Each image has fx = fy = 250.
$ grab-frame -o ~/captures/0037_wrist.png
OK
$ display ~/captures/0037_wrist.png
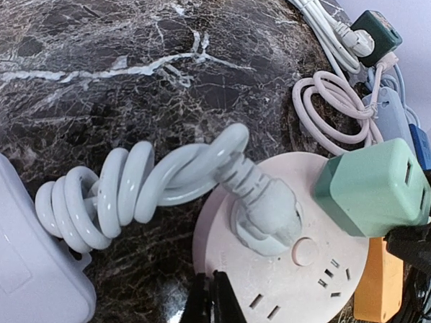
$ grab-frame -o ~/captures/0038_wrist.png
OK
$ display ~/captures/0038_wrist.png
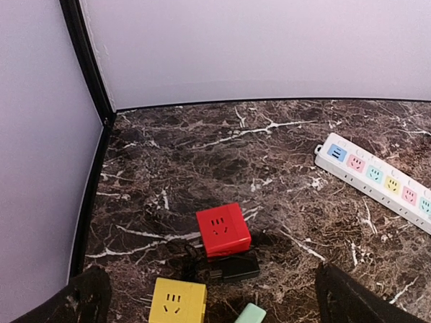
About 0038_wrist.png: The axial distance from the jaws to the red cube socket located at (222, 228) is 0.175 metres.
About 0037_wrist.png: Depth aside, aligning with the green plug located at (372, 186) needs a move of 0.058 metres to the right and 0.043 metres up.
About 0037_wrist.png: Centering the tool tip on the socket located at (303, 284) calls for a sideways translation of 0.043 metres to the right.
